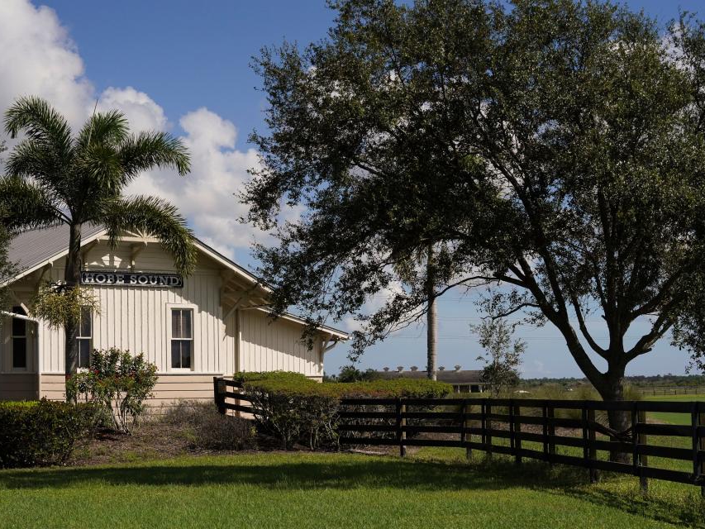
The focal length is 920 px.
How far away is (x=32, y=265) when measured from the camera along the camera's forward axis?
77.7 ft

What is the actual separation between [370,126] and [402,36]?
5.51 ft

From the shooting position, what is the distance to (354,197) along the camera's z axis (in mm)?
15932

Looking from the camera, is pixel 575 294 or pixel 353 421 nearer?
pixel 575 294

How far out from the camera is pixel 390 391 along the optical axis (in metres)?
24.3

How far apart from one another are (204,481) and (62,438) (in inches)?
208

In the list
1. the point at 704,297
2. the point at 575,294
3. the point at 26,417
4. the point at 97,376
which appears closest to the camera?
the point at 704,297

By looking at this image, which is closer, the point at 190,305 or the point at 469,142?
the point at 469,142

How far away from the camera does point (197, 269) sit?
27.4 m

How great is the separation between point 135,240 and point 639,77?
15267 mm

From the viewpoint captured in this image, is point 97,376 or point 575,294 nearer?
point 575,294

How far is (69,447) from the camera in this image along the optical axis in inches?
776

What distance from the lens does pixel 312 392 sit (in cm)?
2250

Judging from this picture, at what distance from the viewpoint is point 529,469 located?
650 inches

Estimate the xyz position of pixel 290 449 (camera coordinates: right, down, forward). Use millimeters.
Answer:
(-1504, 4479, 22278)

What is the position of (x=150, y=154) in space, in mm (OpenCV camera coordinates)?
(-5200, -2812, 23539)

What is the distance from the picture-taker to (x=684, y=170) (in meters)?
13.9

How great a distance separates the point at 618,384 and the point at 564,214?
132 inches

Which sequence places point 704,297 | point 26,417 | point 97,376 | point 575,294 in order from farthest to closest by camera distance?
1. point 97,376
2. point 26,417
3. point 575,294
4. point 704,297

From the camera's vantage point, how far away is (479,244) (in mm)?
15484

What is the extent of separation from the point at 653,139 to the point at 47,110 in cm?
1504

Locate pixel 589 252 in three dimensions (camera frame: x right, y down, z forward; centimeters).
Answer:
(417, -21, 1622)

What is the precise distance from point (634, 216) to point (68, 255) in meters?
15.1
